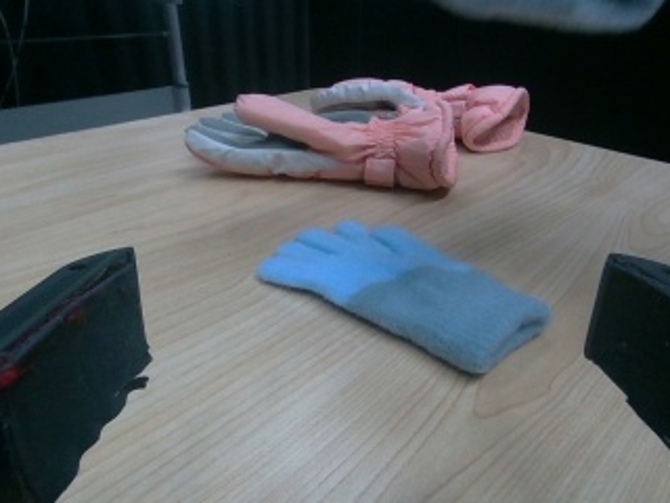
[INFO] measured depth of the spot at pixel column 396, row 103 (cm): 38.8
[INFO] depth of the spot at pixel column 325, row 405 (cm): 16.7
[INFO] the spot at pixel column 455, row 244 depth estimate (cm): 27.5
[INFO] the spot at pixel column 484, row 281 depth (cm): 21.3
[INFO] the spot at pixel column 501, row 248 vs the spot at pixel column 465, row 99 farther: spot at pixel column 465, row 99
[INFO] the spot at pixel column 28, row 210 observed depth (cm): 30.0
[INFO] the spot at pixel column 484, row 281–the spot at pixel column 455, row 244 distance (cm): 6.4
